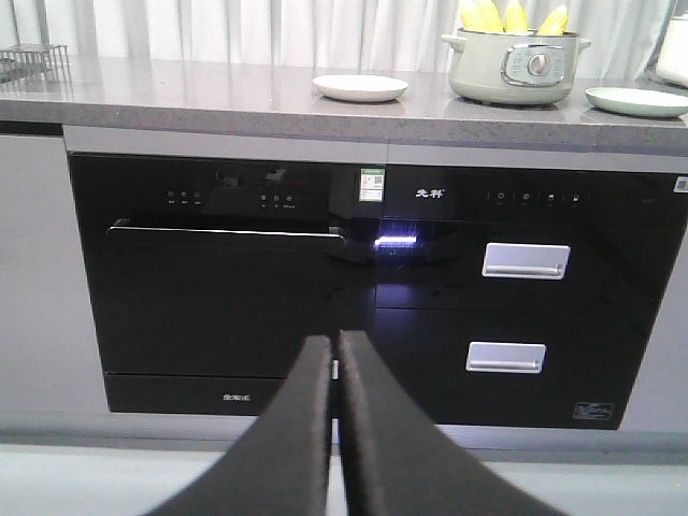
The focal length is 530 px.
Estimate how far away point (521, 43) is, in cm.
97.4
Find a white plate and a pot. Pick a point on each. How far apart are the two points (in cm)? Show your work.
White plate: pixel (357, 91), depth ≈ 100.5 cm
Pot: pixel (505, 69), depth ≈ 98.9 cm
Difference across the image ≈ 27.5 cm
Depth difference = 100.5 − 98.9 = 1.6 cm
Total distance = √(difference across the image² + depth difference²) = √(27.5² + 1.6²) = 27.5 cm
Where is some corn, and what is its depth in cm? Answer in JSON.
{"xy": [555, 24], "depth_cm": 108.0}
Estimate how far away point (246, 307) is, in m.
1.09
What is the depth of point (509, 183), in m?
0.99
